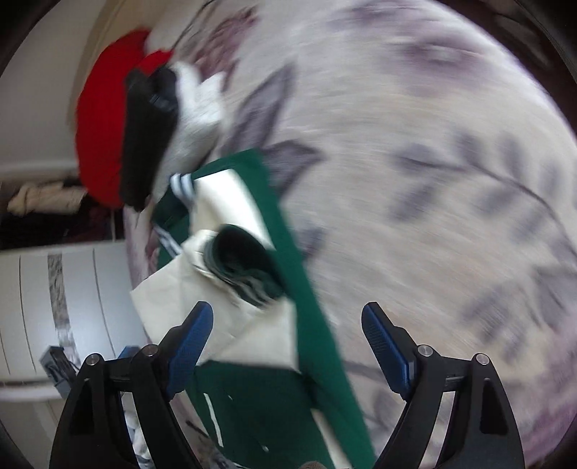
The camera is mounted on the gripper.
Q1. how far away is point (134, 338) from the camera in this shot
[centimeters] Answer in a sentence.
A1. From the viewpoint of this photo, point (134, 338) is 119.1 cm away.

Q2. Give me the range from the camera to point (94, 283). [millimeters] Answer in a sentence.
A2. The distance between the lens and point (94, 283) is 1120 mm.

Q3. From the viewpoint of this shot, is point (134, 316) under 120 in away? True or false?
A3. true

